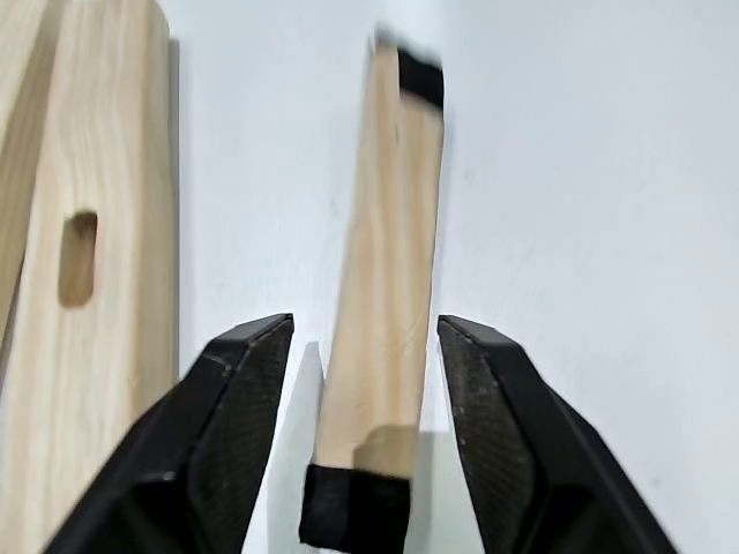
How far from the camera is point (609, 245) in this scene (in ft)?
0.423

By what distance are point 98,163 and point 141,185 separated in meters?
0.019

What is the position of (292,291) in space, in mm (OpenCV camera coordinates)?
(-27, -3, 128)

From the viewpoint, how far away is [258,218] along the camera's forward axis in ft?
0.445

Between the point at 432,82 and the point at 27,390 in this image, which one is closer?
the point at 27,390

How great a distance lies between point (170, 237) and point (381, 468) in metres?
0.109

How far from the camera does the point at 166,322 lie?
11.9 cm

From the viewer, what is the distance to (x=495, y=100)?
0.485 ft

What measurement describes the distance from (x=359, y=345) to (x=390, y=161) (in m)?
0.065

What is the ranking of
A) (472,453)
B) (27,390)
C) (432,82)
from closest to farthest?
(472,453) → (27,390) → (432,82)

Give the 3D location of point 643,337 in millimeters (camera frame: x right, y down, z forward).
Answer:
(95, 13, 120)

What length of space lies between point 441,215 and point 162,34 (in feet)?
0.484

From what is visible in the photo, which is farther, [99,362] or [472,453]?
[99,362]

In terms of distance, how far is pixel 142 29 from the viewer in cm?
14.6

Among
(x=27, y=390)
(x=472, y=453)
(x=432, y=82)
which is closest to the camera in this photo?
(x=472, y=453)

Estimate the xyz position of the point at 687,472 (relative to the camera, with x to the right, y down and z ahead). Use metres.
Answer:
(0.100, 0.055, 0.108)

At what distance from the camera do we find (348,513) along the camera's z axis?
0.091 m

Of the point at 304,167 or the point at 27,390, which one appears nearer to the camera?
the point at 27,390

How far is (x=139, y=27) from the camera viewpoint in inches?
5.73

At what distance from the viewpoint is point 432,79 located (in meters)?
0.133

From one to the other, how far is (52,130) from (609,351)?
0.722 feet

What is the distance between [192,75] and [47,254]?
0.322 ft

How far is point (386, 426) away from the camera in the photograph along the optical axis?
0.324 ft
